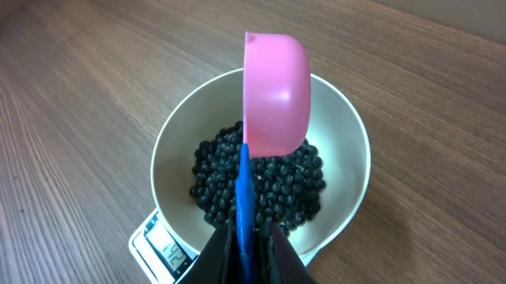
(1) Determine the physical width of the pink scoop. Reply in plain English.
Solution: Probably around 1.4 in.
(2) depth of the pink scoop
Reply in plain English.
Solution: Somewhere near 5.0 in.
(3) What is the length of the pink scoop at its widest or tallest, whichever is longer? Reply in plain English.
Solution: It comes to about 2.6 in.
